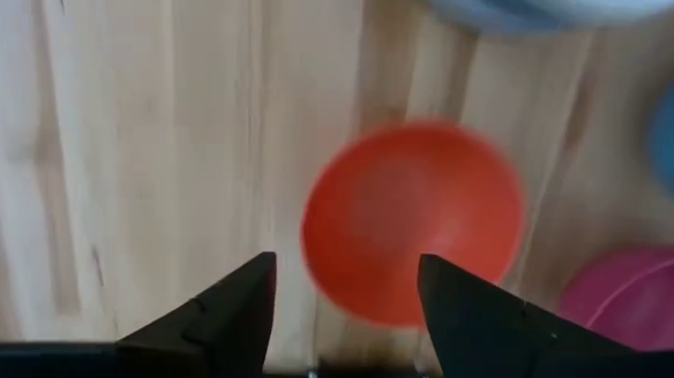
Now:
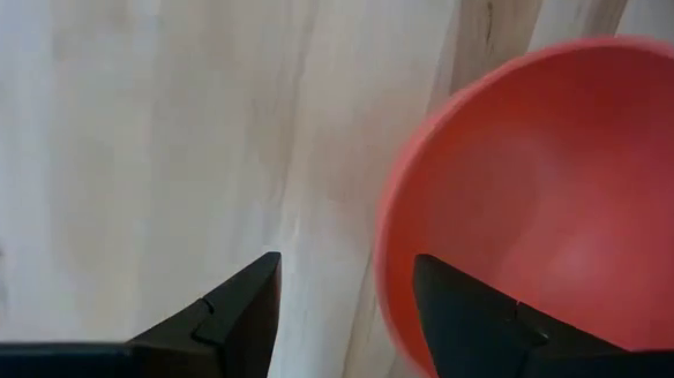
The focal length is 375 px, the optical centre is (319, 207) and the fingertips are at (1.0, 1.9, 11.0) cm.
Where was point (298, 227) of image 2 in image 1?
[273, 217]
